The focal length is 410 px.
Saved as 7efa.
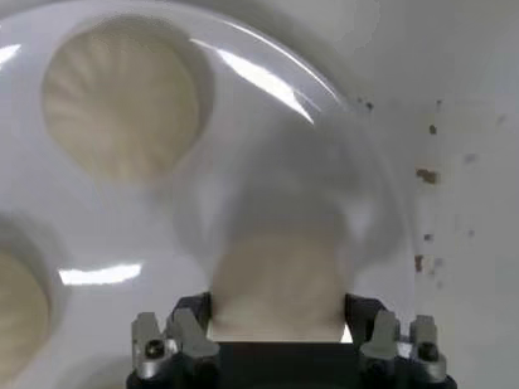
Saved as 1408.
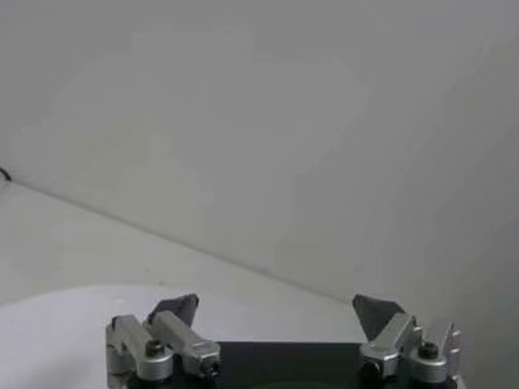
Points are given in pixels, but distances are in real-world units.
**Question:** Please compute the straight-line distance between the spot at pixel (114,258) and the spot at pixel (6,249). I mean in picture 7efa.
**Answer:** 2.5 in

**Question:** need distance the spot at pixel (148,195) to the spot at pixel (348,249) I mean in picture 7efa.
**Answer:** 5.0 in

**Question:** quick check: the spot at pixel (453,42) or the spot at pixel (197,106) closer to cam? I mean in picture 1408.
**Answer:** the spot at pixel (453,42)

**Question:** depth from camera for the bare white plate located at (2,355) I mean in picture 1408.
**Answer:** 10.6 in

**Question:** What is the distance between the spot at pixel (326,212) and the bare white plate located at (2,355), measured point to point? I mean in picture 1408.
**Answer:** 15.0 in

